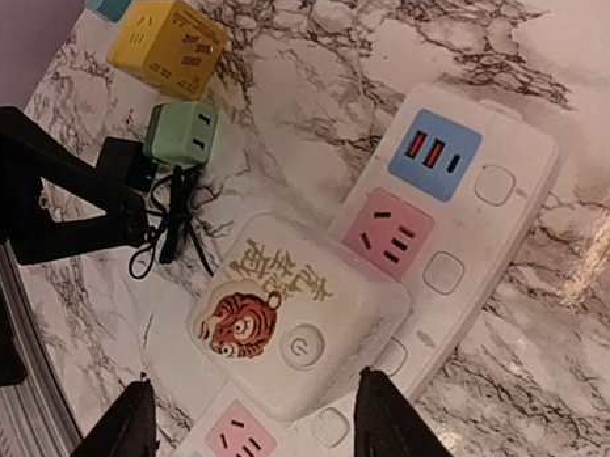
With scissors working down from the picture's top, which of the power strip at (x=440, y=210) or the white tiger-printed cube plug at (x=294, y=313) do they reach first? the power strip
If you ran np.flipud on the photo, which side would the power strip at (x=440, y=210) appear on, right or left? right
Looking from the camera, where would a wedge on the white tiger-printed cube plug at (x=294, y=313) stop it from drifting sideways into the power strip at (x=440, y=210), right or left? right
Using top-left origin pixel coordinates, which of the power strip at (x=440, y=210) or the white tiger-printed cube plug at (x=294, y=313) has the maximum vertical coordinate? the white tiger-printed cube plug
